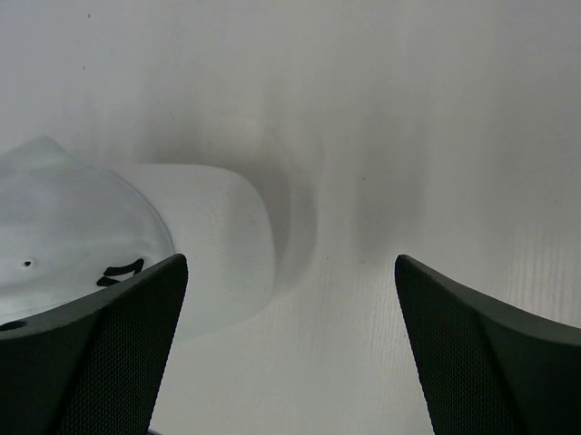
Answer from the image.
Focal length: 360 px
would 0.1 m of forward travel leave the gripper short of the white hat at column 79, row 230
no
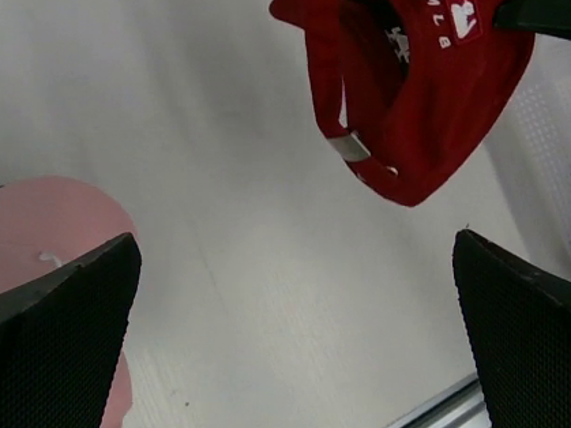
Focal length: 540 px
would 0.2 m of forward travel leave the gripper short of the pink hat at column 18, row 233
no
